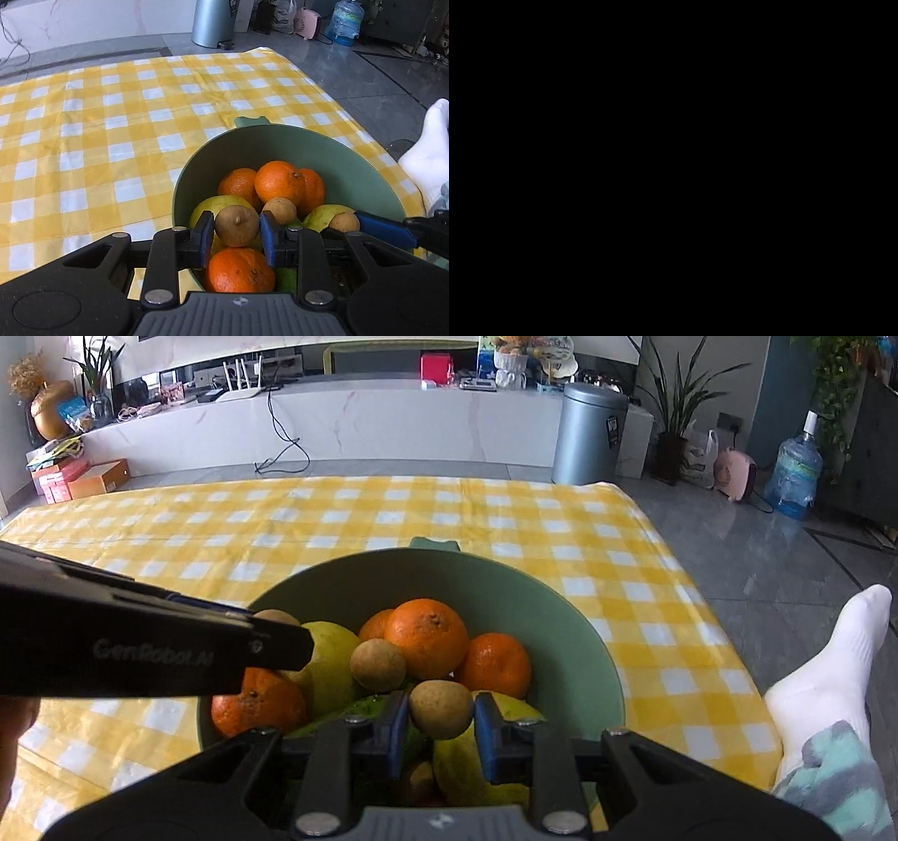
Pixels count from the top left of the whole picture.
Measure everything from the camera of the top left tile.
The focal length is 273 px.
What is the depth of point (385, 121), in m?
1.319
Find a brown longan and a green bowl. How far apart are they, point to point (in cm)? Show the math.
Brown longan: pixel (238, 225), depth ≈ 14.7 cm
Green bowl: pixel (277, 132), depth ≈ 25.5 cm
Gap in the image plane ≈ 6.9 cm
Depth gap = 25.5 - 14.7 = 10.8 cm
Straight-line distance = √(gap in the image plane² + depth gap²) = √(6.9² + 10.8²) = 12.8 cm
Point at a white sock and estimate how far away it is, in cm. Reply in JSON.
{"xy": [428, 150], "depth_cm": 36.3}
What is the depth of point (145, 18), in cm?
138.8
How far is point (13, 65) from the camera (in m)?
1.039
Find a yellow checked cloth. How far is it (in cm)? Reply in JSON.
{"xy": [74, 135], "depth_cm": 29.5}
